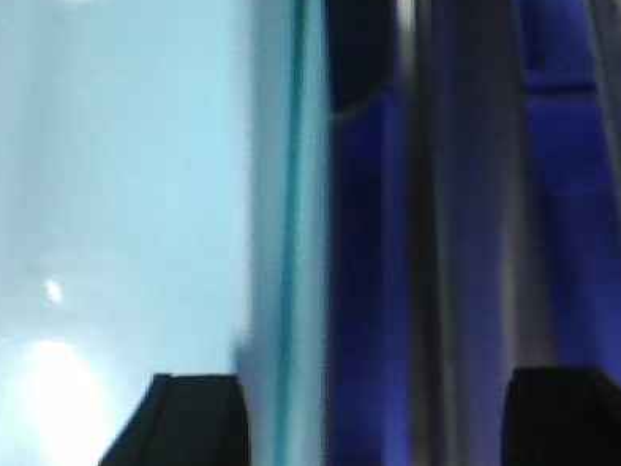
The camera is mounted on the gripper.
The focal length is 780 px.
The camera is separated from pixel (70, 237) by 21.5 cm.
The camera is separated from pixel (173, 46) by 22.4 cm.
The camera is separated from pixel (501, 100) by 32.6 cm.
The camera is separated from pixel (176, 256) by 20.2 cm.
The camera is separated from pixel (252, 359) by 13.5 cm.
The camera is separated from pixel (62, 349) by 20.8 cm.
